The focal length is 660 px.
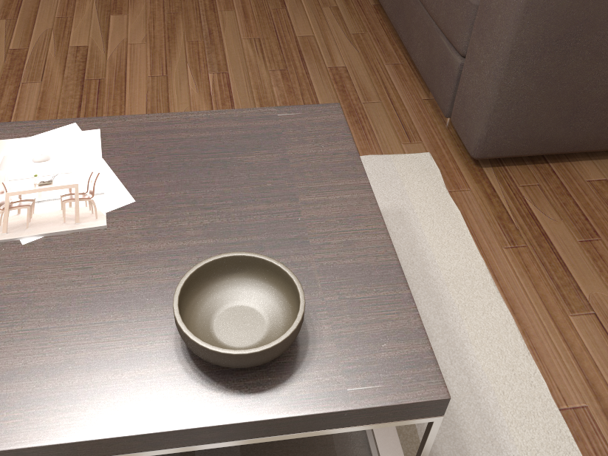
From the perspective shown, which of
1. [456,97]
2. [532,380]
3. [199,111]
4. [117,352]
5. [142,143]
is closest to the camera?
[117,352]

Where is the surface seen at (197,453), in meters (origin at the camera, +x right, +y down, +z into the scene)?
(-0.21, 0.44, 1.27)

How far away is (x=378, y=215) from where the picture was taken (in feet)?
4.49

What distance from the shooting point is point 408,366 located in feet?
3.62

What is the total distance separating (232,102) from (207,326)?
1664 mm

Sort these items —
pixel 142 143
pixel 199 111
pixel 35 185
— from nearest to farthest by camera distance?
1. pixel 35 185
2. pixel 142 143
3. pixel 199 111

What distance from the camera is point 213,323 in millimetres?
1131

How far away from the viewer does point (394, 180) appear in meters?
2.32

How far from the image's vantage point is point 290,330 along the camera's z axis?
1.04 metres

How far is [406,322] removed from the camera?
117cm

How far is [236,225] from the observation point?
4.34ft

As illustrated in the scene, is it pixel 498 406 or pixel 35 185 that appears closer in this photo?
pixel 35 185

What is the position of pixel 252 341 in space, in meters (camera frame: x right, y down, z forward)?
(-0.09, 0.19, 1.11)

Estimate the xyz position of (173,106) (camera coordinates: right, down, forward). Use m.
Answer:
(-0.52, -0.49, 2.60)

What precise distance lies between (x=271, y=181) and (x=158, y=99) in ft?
4.48

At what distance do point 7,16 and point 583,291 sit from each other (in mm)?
2749

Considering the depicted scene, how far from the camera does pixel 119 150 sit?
148cm

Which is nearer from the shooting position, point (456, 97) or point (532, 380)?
point (532, 380)

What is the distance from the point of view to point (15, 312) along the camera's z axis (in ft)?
3.72

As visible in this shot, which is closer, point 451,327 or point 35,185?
point 35,185

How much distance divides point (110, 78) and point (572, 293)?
6.40 ft

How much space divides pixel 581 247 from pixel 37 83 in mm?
2159

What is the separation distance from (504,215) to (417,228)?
1.05ft
